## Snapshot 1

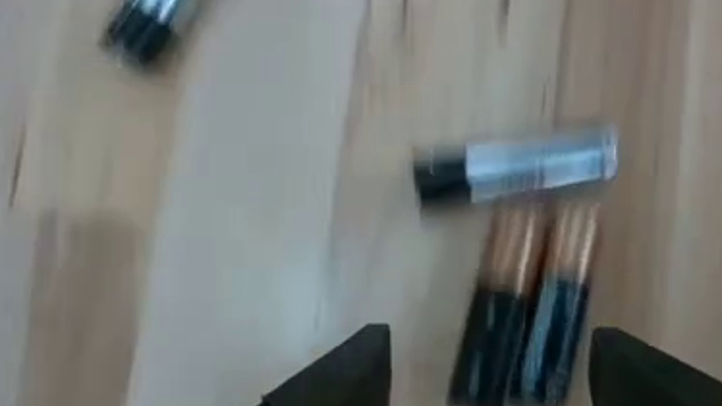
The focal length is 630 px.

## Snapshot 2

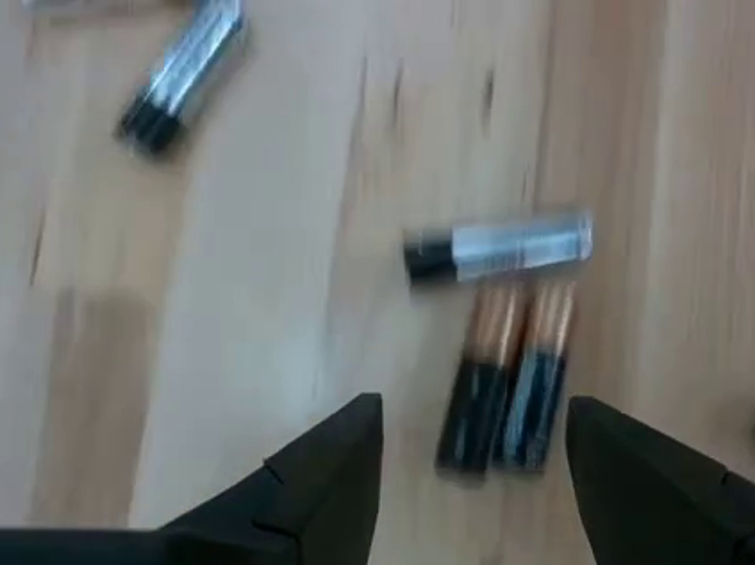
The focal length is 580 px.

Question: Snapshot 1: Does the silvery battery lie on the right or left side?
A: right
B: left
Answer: A

